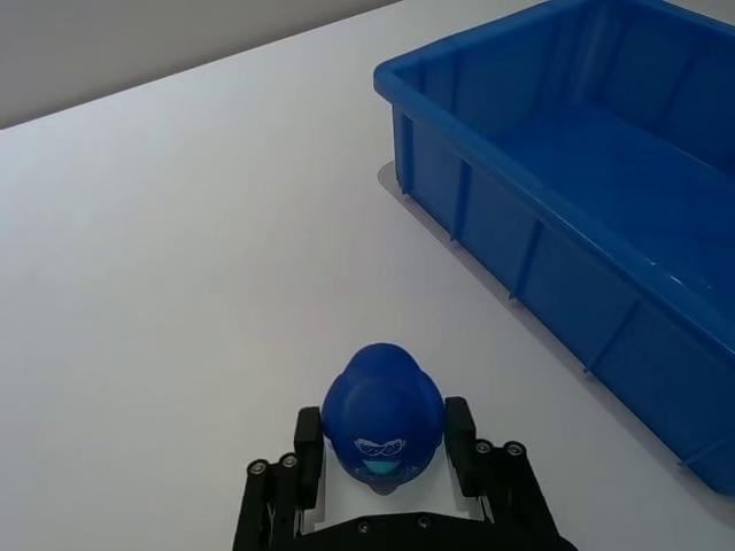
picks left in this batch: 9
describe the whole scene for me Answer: A black two-finger gripper at the bottom of the view has a rounded blue toy between its fingers, over a plain white surface. A blue plastic bin with ribbed sides sits at the right and looks empty in the part that's visible. A greyish strip shows beyond the surface's edge at the top left.
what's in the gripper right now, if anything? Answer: a rounded blue toy with a printed face
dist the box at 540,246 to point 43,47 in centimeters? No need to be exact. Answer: Close to 37 centimetres.
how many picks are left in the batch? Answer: 9 picks
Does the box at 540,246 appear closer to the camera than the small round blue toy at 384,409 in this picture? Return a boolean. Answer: false
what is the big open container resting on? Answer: The blue bin is resting on the white surface.
